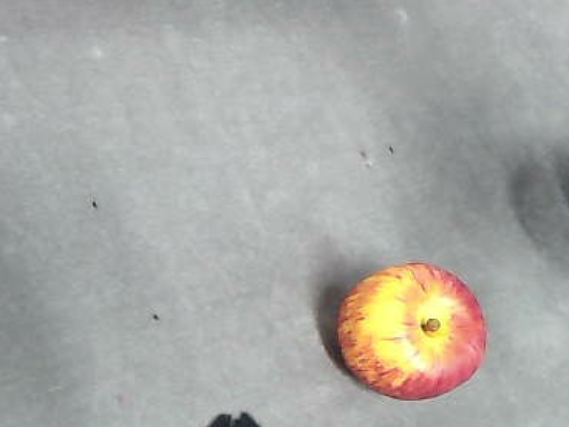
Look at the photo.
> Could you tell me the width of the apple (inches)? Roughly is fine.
3 in
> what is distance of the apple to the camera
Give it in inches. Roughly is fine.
14 in
